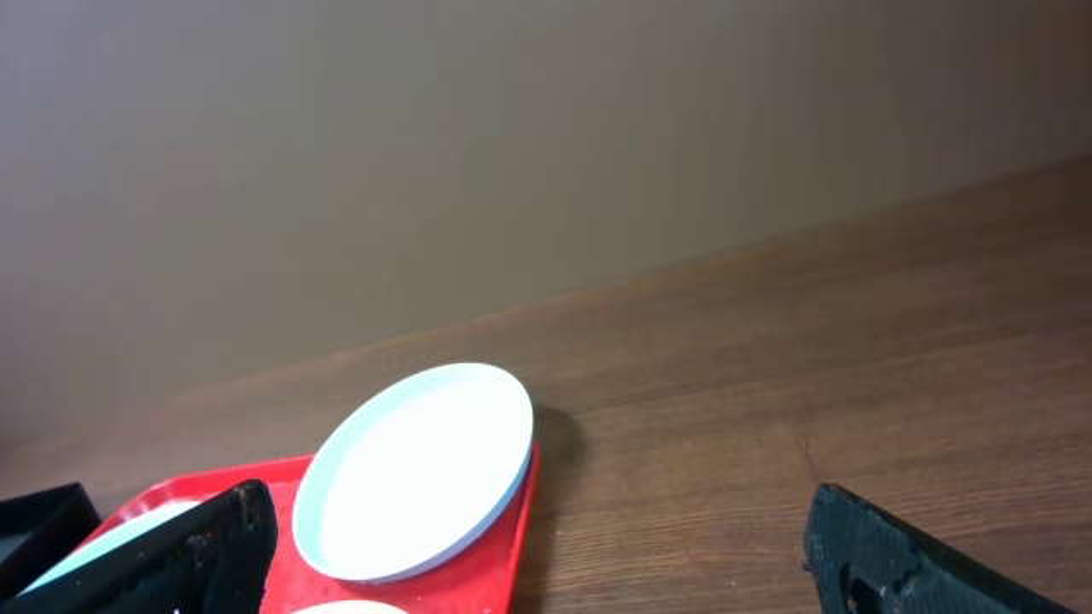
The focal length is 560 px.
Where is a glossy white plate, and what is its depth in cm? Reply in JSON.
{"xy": [418, 466], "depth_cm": 41.6}
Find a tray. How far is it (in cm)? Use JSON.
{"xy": [468, 585], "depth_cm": 31.2}
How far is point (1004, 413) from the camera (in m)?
0.302
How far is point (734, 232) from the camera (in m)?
0.589
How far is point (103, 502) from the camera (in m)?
0.544
